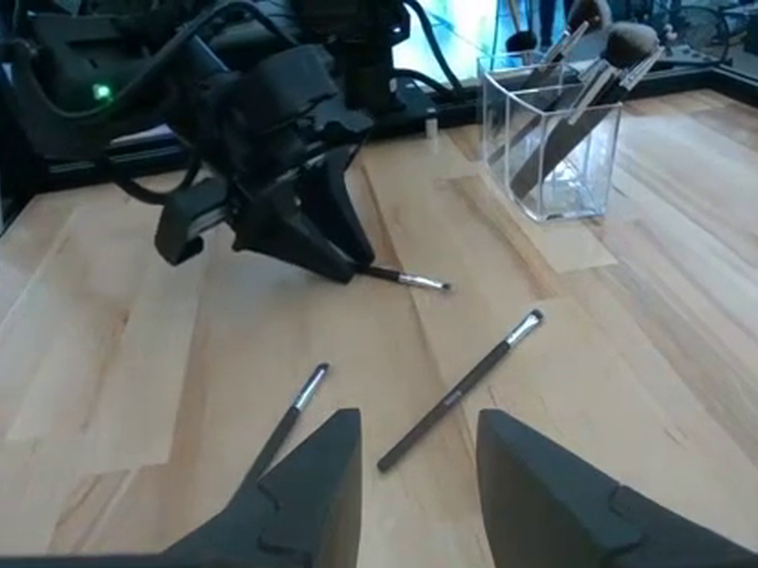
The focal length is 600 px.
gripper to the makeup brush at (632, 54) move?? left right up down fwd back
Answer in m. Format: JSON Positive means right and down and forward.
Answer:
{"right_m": 0.153, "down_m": -0.090, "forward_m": 0.309}
